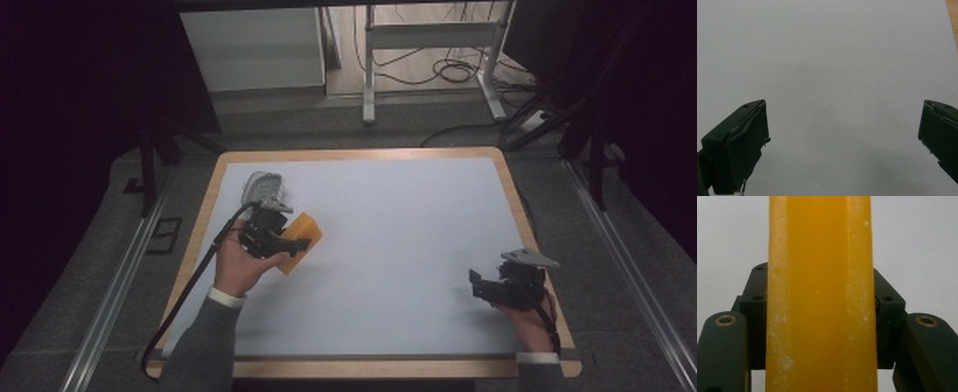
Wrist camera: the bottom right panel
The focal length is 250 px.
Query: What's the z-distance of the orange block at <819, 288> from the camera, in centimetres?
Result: 7.5 cm
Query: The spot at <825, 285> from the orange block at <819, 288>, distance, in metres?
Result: 0.002 m
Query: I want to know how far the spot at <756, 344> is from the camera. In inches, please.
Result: 3.3 in
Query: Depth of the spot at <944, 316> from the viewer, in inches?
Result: 9.4 in
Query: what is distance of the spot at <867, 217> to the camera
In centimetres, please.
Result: 8.1 cm
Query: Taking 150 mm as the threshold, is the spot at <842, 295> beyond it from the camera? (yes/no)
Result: no
